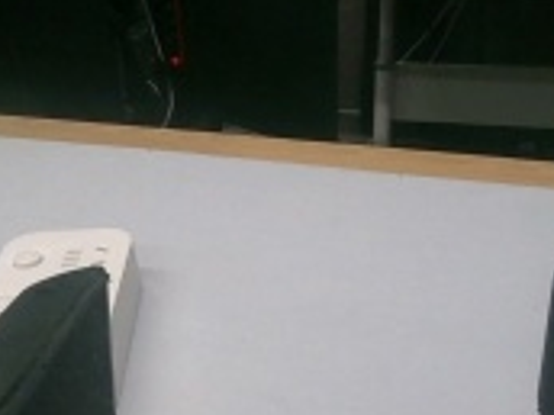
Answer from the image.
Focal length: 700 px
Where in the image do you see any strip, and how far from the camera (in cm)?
(x=69, y=249), 36.6cm

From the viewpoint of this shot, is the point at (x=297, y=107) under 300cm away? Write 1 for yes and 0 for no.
1

